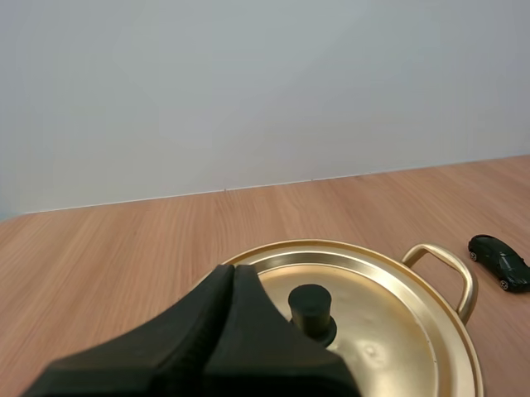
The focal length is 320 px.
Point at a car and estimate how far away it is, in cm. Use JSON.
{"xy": [500, 261], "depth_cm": 29.5}
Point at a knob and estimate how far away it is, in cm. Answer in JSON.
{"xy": [310, 308], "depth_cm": 17.1}
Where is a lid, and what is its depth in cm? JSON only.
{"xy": [381, 330], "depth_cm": 19.5}
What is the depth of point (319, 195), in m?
0.468
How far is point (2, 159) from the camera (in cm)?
43.0
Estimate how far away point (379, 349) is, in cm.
18.6
